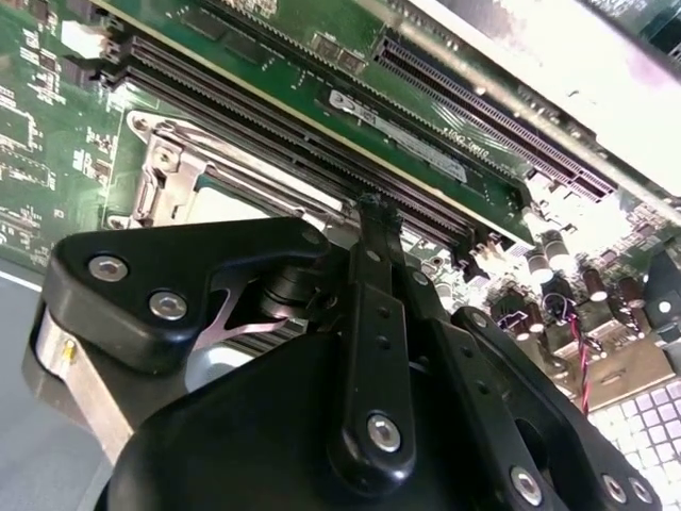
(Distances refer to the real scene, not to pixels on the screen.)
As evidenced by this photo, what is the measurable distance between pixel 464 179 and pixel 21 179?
0.18 meters

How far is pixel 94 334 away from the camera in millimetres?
69

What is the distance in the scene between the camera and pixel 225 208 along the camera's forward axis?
16.2 centimetres

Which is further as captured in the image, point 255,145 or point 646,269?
point 646,269

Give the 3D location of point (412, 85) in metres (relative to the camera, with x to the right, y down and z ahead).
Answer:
(0.022, -0.051, 0.128)

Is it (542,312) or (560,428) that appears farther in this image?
(542,312)

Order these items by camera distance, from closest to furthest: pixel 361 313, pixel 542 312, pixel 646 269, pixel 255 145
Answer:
pixel 361 313 → pixel 255 145 → pixel 646 269 → pixel 542 312

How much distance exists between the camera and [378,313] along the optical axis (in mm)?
90

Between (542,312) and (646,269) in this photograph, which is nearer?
(646,269)

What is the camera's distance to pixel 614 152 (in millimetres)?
64

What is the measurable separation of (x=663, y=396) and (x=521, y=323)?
0.181ft

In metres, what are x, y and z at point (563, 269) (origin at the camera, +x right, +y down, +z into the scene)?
(0.092, 0.007, 0.173)

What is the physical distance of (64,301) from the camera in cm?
6.8

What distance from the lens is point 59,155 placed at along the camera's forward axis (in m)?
0.16

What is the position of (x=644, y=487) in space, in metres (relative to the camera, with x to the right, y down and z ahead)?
(0.058, 0.045, 0.080)

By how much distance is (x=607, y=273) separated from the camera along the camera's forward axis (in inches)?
6.73

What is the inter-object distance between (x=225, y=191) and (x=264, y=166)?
19 mm

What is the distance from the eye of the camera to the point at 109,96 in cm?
14.4

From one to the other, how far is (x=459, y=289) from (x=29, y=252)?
0.21 m

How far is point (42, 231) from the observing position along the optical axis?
19.5 centimetres

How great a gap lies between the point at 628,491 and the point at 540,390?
0.96 inches

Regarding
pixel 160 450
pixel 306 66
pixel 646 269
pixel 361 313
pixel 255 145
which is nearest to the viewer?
pixel 160 450

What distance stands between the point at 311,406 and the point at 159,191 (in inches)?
4.86
